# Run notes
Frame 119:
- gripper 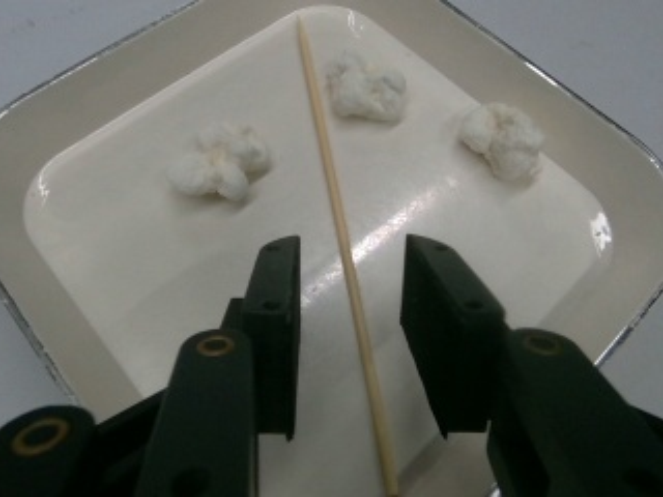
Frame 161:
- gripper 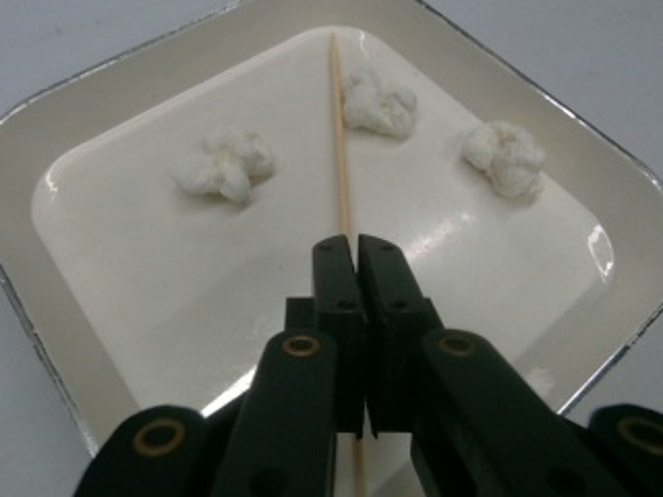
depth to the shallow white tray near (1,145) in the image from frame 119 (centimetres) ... 11.7
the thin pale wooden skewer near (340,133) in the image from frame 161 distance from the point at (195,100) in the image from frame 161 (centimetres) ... 5.1
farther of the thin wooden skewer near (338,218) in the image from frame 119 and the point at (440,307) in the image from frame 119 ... thin wooden skewer near (338,218) in the image from frame 119
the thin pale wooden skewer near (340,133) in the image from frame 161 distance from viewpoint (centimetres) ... 14.6
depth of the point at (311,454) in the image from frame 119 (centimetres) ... 10.6
